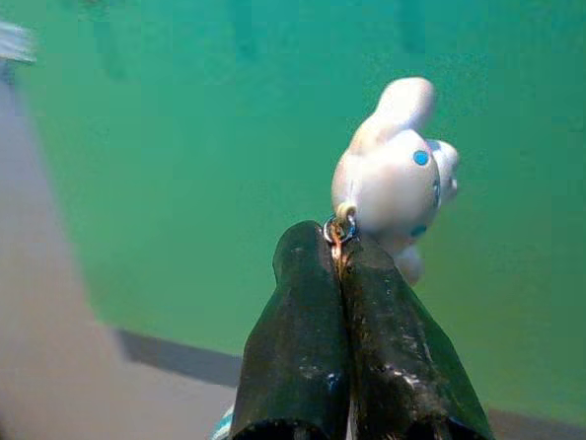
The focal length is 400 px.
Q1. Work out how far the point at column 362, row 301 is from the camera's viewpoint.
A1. The depth of the point at column 362, row 301 is 6.6 cm.

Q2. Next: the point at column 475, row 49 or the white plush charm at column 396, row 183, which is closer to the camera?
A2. When the point at column 475, row 49 and the white plush charm at column 396, row 183 are compared by distance to the camera, the closer is the white plush charm at column 396, row 183.

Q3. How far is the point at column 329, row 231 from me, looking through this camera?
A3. Seen from the camera, the point at column 329, row 231 lies at a depth of 9.2 cm.

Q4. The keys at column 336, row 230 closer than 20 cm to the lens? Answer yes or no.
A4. yes

